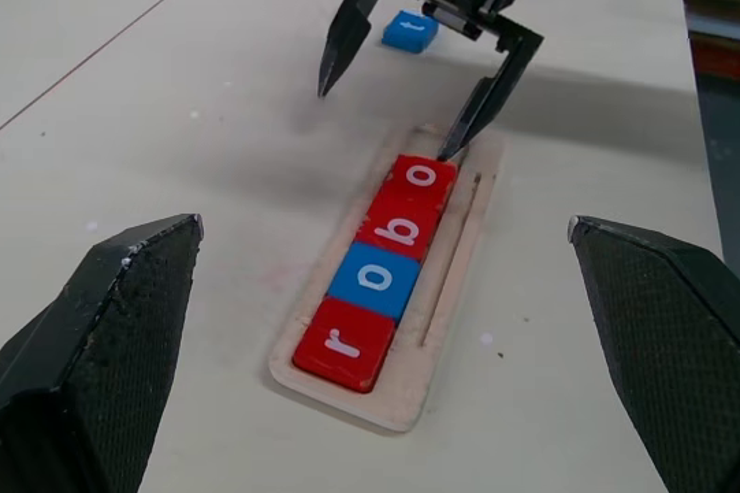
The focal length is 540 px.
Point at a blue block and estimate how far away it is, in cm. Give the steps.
Location: (360, 284)
Opposite edges: (341, 265), (411, 293)
Span in the image = √((411 - 341)² + (293 - 265)²) = 75 px
True span ≈ 3.1 cm
Distance from the camera = focal length × true span / span in the image = 540 × 3.1 / 75 = 22.3 cm
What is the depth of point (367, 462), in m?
0.177
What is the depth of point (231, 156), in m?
0.276
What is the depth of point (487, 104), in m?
0.268
